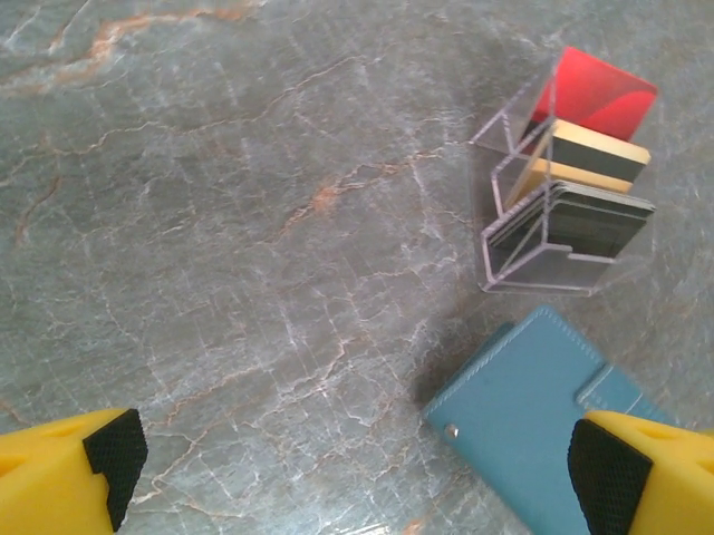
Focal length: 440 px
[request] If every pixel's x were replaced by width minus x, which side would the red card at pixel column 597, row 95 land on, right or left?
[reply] Left.
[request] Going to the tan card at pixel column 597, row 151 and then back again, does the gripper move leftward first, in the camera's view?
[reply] No.
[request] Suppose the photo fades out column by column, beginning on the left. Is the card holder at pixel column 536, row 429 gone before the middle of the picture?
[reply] No.
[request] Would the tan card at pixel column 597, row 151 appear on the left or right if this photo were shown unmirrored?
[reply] Right.
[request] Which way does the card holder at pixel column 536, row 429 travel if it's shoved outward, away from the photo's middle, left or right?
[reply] Right.
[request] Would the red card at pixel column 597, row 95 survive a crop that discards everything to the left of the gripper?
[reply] Yes.
